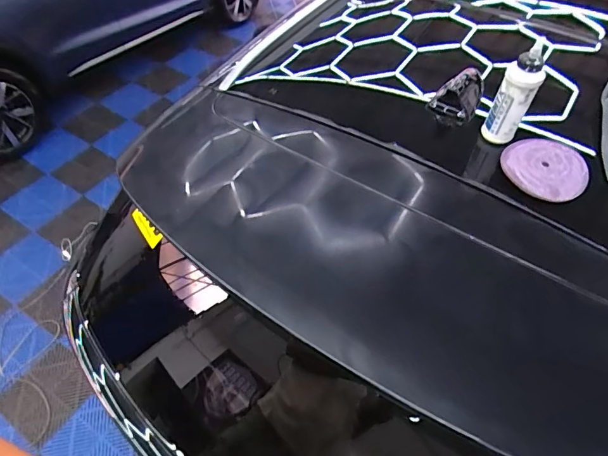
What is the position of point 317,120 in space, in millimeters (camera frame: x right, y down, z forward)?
(30, -239, 912)

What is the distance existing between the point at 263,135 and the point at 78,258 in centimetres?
134.9

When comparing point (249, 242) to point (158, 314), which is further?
point (158, 314)

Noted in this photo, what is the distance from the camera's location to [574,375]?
576 mm

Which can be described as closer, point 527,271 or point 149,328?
point 527,271

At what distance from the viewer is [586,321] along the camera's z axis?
591mm

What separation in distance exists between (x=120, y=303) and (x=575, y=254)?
183.0 centimetres

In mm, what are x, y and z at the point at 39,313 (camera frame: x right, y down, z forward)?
(-1441, 468, 2246)

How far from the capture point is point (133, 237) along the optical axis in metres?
1.803

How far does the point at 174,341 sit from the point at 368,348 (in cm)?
145.1

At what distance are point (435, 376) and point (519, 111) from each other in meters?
0.487

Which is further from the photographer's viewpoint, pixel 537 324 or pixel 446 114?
pixel 446 114

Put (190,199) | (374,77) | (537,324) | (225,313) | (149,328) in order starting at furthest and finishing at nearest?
(374,77)
(149,328)
(225,313)
(190,199)
(537,324)

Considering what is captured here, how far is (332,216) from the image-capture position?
2.570 ft

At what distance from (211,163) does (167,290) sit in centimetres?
123.7

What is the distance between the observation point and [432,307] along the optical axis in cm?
68.7

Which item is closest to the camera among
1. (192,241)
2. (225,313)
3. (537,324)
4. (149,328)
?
(537,324)

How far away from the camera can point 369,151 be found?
2.861ft

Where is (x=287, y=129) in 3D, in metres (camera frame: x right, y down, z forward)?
(-0.036, -0.217, 0.909)

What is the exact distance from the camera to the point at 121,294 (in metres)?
1.912

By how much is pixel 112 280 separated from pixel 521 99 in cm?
176.5

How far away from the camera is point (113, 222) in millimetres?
1729

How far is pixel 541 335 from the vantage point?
60.4 cm
